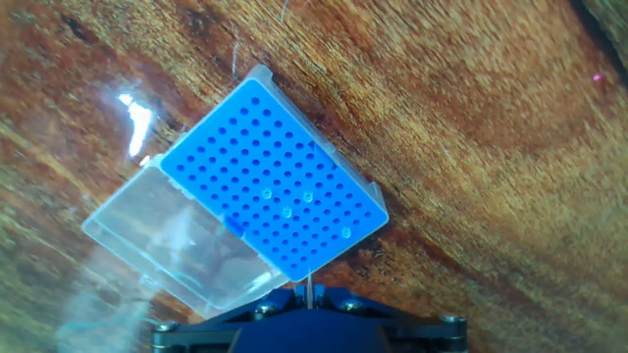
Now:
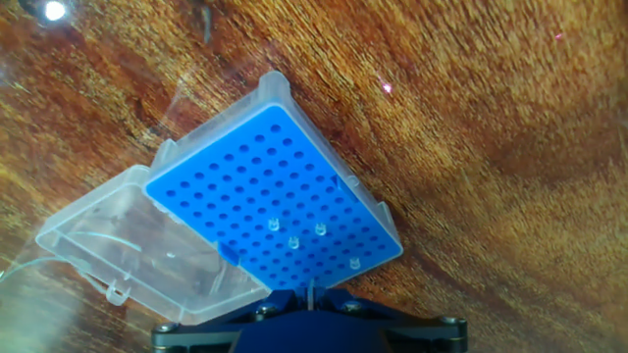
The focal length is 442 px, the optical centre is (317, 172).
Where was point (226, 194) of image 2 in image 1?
[224, 166]
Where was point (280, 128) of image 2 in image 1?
[259, 101]
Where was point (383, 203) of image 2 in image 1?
[374, 183]
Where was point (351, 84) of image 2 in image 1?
[324, 70]
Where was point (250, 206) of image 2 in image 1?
[246, 177]
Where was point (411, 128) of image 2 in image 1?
[384, 107]
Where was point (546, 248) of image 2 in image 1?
[549, 226]
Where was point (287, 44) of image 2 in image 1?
[267, 41]
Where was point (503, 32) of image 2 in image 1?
[444, 10]
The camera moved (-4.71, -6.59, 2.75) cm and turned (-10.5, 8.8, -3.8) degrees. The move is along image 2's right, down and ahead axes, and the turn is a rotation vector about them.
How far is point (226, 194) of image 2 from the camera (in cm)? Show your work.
Match in image 1: (224, 166)
Lens distortion: small
Without the rotation = (224, 166) rotated by (10.5, -8.8, 3.8) degrees = (151, 73)
Disparity in y = 73 - 194 = -121 px
Pixels from centre = 73 - 172 = -99 px
Depth = (focal length * move down - pixels from centre * move ahead) / disparity = (442 * (-6.59) - (-99) * 2.75) / (-121) = (-2912.78 - (-272.25)) / (-121) = -2640.53 / (-121) = 21.8 cm
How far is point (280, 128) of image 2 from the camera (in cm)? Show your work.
Match in image 1: (259, 101)
Lens distortion: small
Without the rotation = (259, 101) rotated by (10.5, -8.8, 3.8) degrees = (191, 4)
Disparity in y = 4 - 128 = -124 px
Pixels from centre = 4 - 172 = -168 px
Depth = (focal length * move down - pixels from centre * move ahead) / disparity = (442 * (-6.59) - (-168) * 2.75) / (-124) = (-2912.78 - (-462)) / (-124) = -2450.78 / (-124) = 19.8 cm
